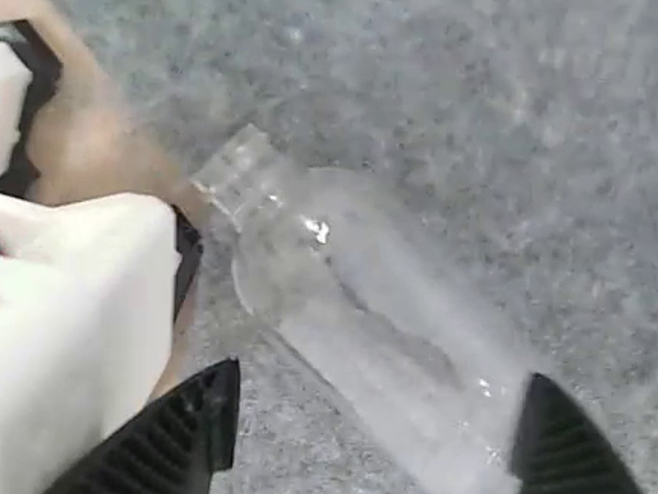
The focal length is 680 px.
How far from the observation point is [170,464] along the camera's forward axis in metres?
0.104

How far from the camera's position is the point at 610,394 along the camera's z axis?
0.184 metres

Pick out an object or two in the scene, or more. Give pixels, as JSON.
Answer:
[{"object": "clear bottle", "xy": [371, 323]}]

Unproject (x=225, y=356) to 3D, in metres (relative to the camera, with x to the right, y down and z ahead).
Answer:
(-0.029, 0.031, 0.192)

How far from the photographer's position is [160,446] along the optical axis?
10.7cm

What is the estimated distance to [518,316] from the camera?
7.02 inches

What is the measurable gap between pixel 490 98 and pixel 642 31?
3.4cm

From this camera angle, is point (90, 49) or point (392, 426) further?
point (392, 426)

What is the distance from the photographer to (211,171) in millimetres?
170

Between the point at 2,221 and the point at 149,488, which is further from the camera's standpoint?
the point at 2,221

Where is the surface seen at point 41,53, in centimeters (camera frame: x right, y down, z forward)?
(-6.7, -4.5, 16.1)

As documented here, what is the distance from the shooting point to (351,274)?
17.8 centimetres

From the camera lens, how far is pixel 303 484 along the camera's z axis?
204 millimetres

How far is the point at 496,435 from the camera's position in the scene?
0.191 m

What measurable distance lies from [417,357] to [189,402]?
0.082 meters

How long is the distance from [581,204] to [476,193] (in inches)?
0.97

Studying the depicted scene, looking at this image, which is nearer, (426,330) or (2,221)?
(2,221)

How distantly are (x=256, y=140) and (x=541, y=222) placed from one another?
0.072 meters
